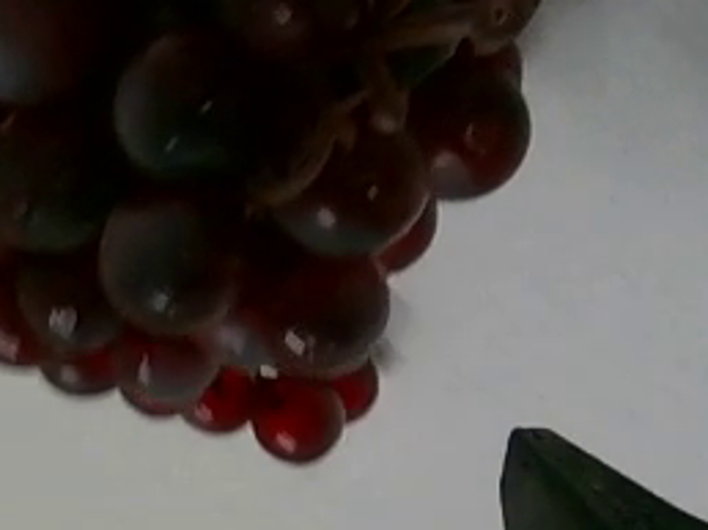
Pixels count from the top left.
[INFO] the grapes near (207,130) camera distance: 5.3 inches
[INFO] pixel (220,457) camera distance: 12.9 inches
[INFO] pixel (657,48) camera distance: 6.8 inches
